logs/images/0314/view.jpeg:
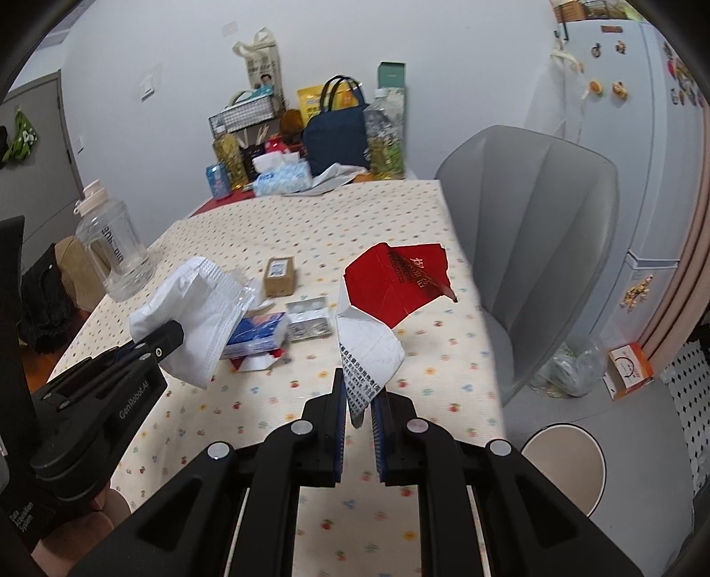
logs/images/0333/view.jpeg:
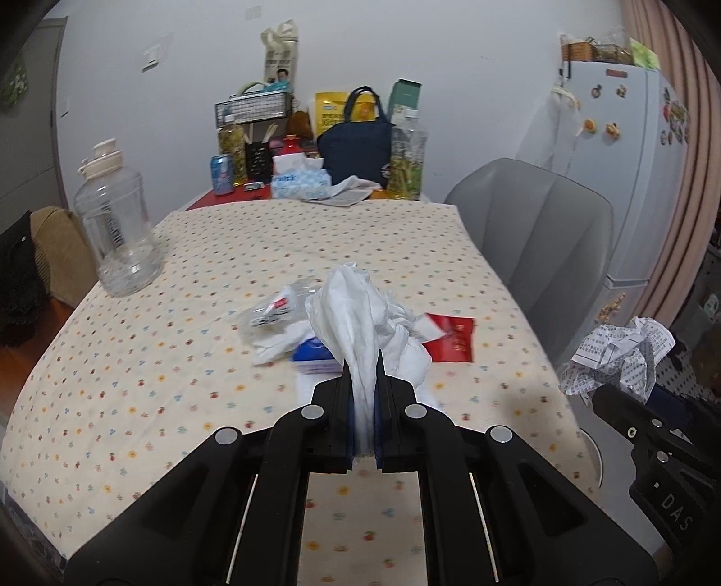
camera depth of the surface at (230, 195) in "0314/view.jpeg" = 732 mm
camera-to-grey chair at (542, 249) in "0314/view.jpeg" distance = 455 mm
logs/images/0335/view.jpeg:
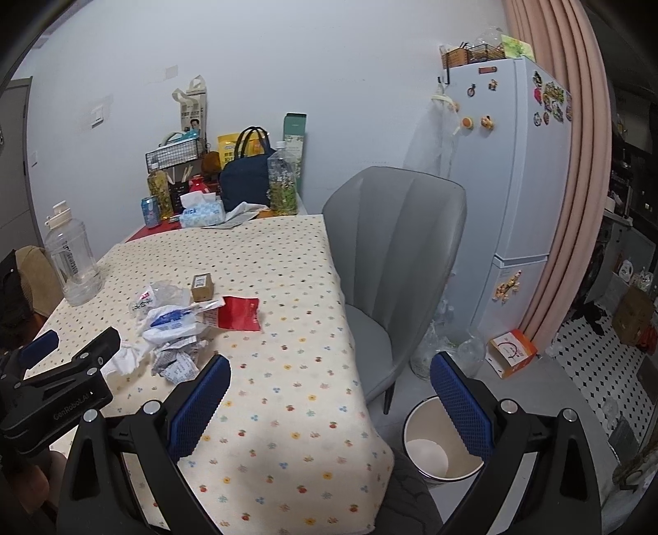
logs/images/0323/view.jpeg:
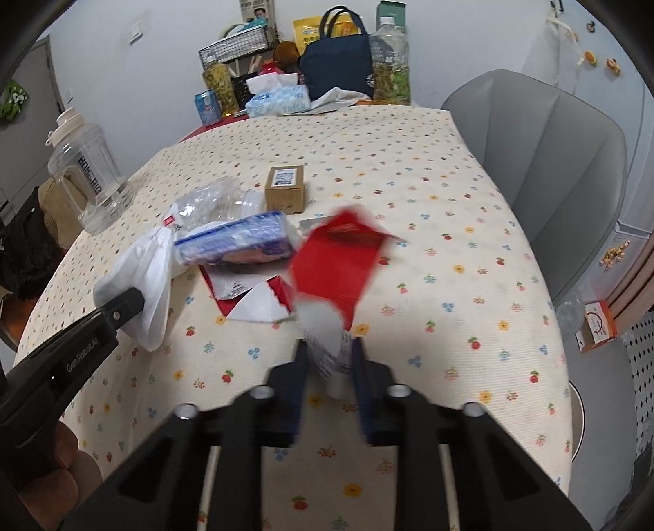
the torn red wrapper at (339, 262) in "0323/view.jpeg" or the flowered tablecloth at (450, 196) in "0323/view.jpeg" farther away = The flowered tablecloth
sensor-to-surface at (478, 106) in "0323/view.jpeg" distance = 393 mm
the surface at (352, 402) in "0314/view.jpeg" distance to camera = 99 mm
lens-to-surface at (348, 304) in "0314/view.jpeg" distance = 112 mm
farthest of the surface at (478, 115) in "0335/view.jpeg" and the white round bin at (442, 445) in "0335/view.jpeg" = The surface at (478, 115) in "0335/view.jpeg"
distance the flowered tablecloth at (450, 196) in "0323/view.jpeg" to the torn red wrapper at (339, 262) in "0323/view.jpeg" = 144 mm
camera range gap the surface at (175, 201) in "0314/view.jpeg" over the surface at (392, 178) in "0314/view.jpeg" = 442 mm
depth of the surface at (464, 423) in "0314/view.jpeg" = 175 mm
